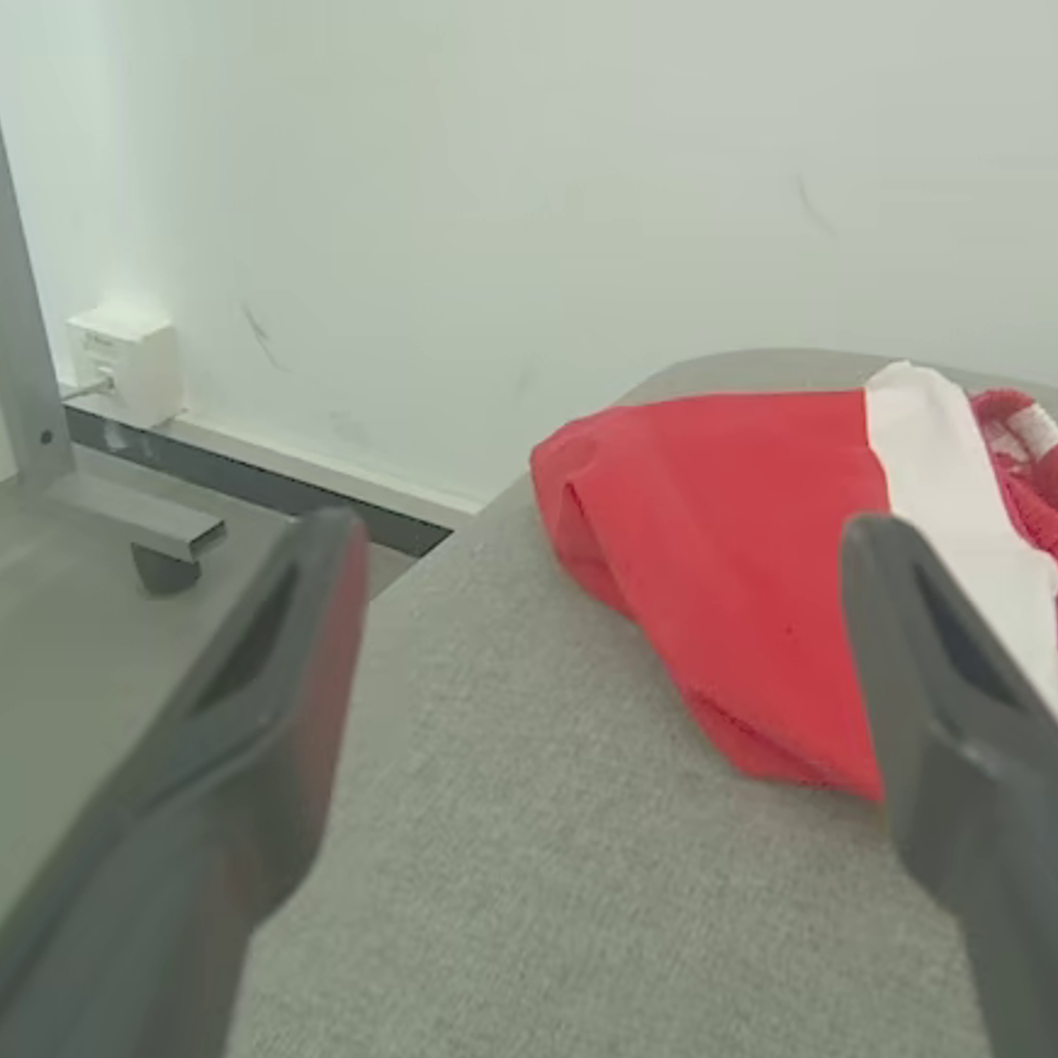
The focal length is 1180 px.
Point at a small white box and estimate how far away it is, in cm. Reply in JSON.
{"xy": [127, 339], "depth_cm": 101.4}
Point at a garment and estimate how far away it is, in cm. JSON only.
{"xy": [699, 492], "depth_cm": 36.6}
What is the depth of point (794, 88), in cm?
69.4
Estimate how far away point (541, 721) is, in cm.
33.4
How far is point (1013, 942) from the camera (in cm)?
7.3
